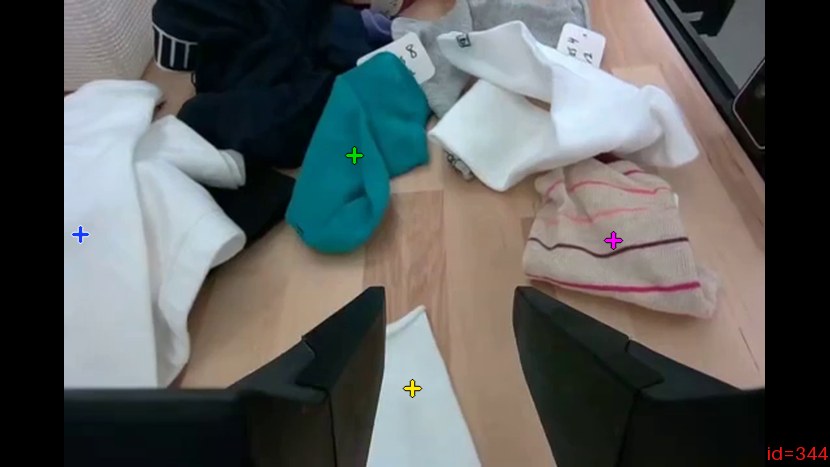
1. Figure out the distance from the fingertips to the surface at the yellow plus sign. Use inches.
3.8 inches
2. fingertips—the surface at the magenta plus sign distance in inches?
5.3 inches
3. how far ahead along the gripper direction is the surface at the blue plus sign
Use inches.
3.6 inches
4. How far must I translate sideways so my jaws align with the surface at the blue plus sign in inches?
left by 6.7 inches
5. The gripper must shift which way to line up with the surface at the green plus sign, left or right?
left
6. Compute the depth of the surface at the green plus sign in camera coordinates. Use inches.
10.2 inches
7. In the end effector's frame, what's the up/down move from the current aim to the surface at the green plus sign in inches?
up by 0.6 inches
